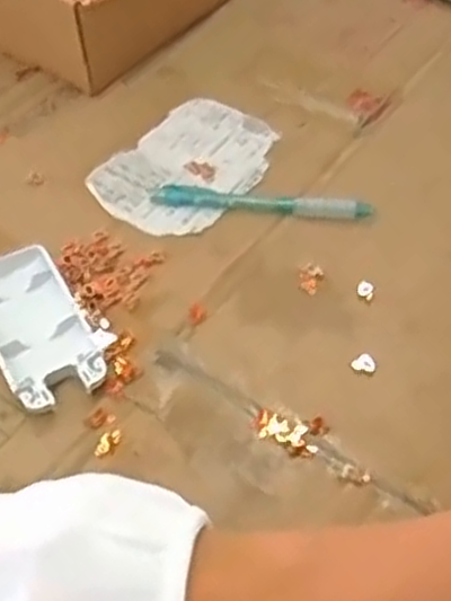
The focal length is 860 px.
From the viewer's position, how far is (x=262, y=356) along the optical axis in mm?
446

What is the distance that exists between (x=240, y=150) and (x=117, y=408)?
19.0 cm

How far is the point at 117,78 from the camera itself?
0.57 metres

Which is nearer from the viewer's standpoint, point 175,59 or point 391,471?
point 391,471

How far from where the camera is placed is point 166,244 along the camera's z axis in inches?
19.42

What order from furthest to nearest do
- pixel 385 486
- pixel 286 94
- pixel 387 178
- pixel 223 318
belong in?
pixel 286 94
pixel 387 178
pixel 223 318
pixel 385 486

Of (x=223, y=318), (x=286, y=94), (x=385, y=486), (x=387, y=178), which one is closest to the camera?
(x=385, y=486)

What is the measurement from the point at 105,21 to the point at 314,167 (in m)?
0.16

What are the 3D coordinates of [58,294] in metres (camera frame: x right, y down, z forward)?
(-0.086, -0.004, 0.462)

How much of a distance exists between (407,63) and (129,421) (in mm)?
328

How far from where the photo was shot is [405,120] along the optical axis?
0.55 metres

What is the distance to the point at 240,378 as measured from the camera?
0.44 m

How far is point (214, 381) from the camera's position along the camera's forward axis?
43.9 cm

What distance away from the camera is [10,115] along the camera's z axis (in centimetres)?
56.0

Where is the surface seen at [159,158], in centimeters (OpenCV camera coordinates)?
(-4.1, -8.8, 53.3)

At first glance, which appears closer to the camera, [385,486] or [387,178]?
[385,486]

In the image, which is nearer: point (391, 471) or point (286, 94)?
point (391, 471)

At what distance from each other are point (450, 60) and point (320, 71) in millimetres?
93

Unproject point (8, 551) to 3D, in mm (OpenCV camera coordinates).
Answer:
(-74, 86, 316)

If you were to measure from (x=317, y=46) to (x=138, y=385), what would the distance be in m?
0.30

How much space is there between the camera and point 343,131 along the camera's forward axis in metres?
0.54

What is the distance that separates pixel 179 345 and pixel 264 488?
0.09 metres

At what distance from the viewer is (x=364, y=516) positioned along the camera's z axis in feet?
1.30
